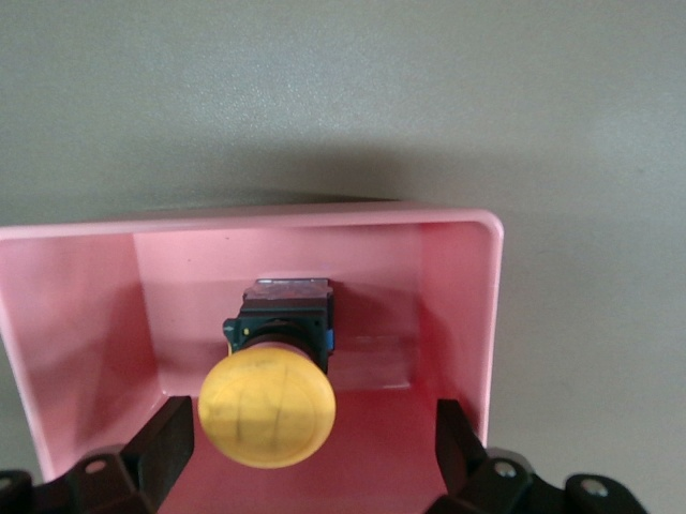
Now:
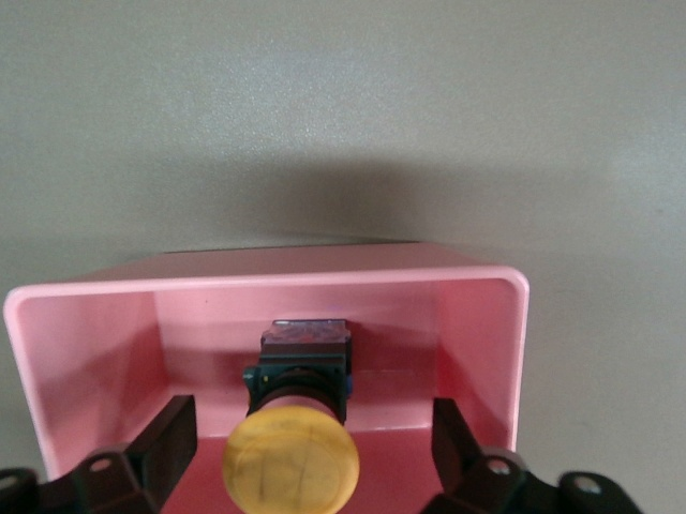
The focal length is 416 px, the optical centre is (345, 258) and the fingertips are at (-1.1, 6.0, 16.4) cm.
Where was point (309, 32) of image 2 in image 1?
out of view
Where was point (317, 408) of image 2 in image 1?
[294, 351]
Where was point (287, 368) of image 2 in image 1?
[267, 320]
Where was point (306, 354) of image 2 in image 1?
[286, 308]
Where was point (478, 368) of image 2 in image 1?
[454, 322]
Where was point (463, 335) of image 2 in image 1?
[441, 290]
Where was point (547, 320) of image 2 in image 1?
[527, 281]
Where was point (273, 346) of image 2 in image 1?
[255, 301]
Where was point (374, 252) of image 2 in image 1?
[355, 206]
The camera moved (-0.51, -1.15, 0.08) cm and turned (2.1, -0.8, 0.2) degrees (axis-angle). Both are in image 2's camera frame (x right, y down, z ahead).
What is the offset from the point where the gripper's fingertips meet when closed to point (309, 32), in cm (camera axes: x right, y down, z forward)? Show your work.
Same point in image 1: out of view, so can't triangulate
Depth ≈ 16.2 cm
Right of the camera = (x - centre x) × depth / focal length = (309 - 345) × 16.2 / 416 = -1.4 cm
Down from the camera = (y - centre y) × depth / focal length = (32 - 258) × 16.2 / 416 = -8.8 cm
From the fingertips = (right, down, depth) - fingertips = (-1.4, -8.8, 16.2) - (-1.1, 6.0, 16.4) = (-0.3, -14.8, -0.2) cm
If I closed now, would that point be between the fingertips? no
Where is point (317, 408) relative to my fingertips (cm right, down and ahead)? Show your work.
Same point in image 1: (294, 351)
Lens distortion: small
Corrected for the turn = (294, 351) rotated by (-2.1, 0.8, -0.2) degrees = (300, 367)
Disparity in y = 367 - 408 = -41 px
Pixels from centre = 367 - 258 = 109 px
Depth = (focal length × move down - pixels from centre × move ahead) / disparity = (416 × (-1.15) - 109 × 0.08) / (-41) = (-478.4 - 8.72) / (-41) = -487.12 / (-41) = 11.9 cm
Right of the camera = (x - centre x) × depth / focal length = (317 - 345) × 11.9 / 416 = -0.8 cm
Down from the camera = (y - centre y) × depth / focal length = (408 - 258) × 11.9 / 416 = 4.3 cm
From the fingertips = (right, down, depth) - fingertips = (-0.8, 4.3, 11.9) - (-1.1, 6.0, 16.4) = (0.3, -1.7, -4.5) cm
If I closed now, would that point be between the fingertips? no
